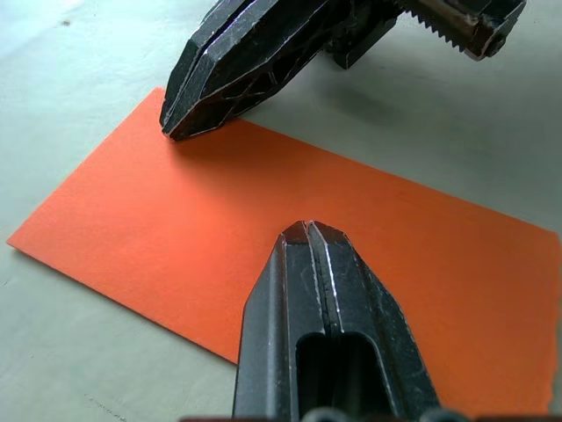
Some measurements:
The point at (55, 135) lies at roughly 124 mm from the camera.
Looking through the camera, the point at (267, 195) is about 106 mm away.
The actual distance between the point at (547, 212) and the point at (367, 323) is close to 83 mm.
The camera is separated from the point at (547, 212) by 105 mm.
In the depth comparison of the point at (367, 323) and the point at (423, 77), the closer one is the point at (367, 323).
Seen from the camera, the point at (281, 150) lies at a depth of 119 mm.
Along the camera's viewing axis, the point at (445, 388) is 78 mm out.
